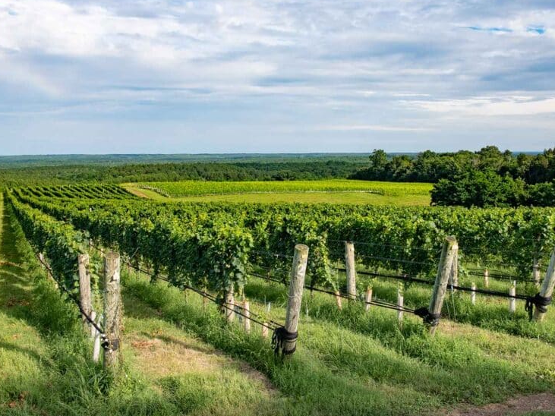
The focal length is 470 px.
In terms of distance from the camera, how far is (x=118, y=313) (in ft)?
20.4

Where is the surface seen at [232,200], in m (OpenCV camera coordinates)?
(-6.41, -1.01, 67.40)

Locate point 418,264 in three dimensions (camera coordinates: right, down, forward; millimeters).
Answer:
(3877, 1556, 12850)

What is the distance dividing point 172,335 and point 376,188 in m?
68.5

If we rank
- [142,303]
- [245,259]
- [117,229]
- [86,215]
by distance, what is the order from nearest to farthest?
[245,259] < [142,303] < [117,229] < [86,215]

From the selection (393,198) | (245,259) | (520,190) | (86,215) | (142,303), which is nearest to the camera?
(245,259)

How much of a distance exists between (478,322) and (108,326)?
6505 mm

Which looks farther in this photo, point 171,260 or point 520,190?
point 520,190

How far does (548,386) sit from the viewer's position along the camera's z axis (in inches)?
232

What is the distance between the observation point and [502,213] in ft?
64.6

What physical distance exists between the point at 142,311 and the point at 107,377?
14.9ft

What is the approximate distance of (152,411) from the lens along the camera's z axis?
548 centimetres

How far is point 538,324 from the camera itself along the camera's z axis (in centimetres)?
808

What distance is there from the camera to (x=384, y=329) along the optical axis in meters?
8.04

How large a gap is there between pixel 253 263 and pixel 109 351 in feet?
25.0

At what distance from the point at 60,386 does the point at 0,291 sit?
9.28 m

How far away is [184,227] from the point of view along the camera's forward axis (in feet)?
44.0

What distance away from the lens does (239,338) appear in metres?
7.57

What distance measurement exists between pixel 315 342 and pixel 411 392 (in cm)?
198

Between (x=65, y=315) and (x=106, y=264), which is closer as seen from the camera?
(x=106, y=264)

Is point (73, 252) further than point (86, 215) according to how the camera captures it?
No

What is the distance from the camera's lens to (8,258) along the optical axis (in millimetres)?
21102

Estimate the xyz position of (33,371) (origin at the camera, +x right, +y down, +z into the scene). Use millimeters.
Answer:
(-3391, 2279, 6570)
